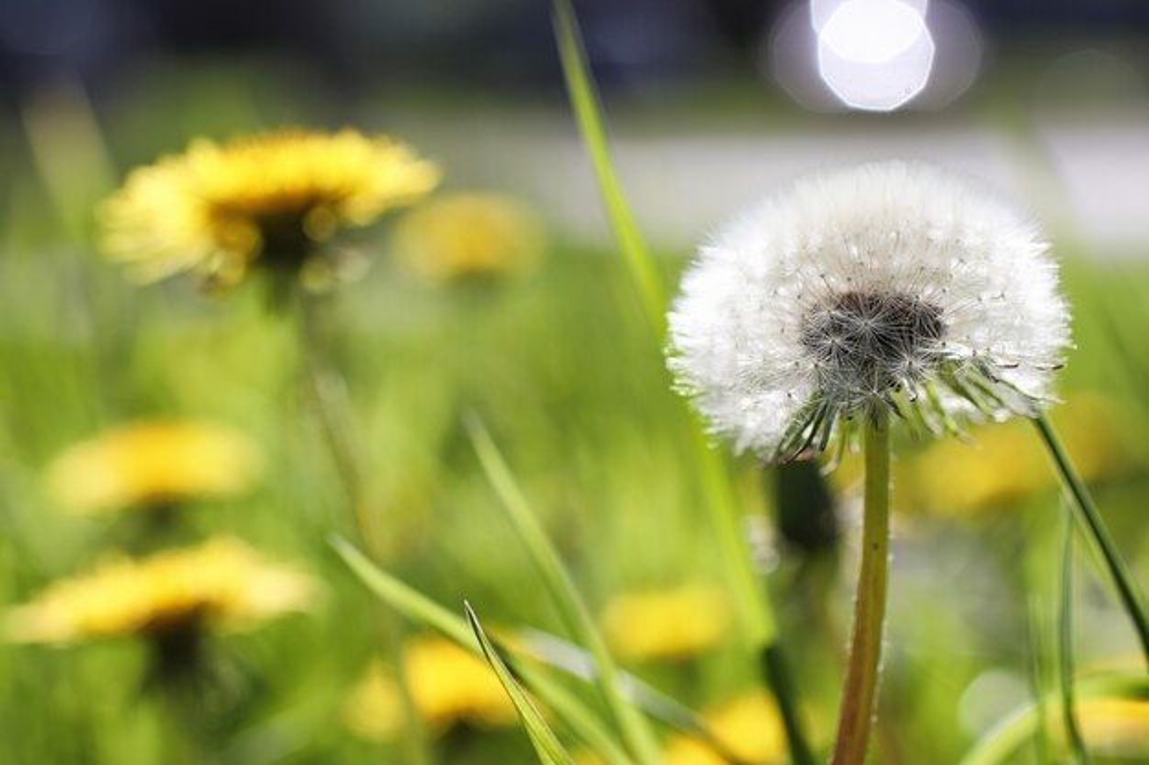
The distance between the lens and pixel (973, 270) is 10 inches.
The distance of the dandelion seed seen at (869, 312) from the dandelion stem seen at (333, 419) is about 4 inches.
From the viewpoint of this photo, the dandelion seed seen at (869, 312) is 10 inches away.
Measured point to point, pixel (959, 213) and the green grass blade seen at (628, 681) are 4 inches apart.
distance from the blurred yellow flower seen at (257, 200) to pixel (804, 536) is roughly 4 inches
The estimated depth of the green grass blade seen at (628, 681) from the camera is 13 inches.
Of the dandelion stem seen at (333, 419) and pixel (1001, 261), the lower depth value goes to pixel (1001, 261).
The camera's distance to the blurred yellow flower seen at (257, 200) comes out to 14 inches.
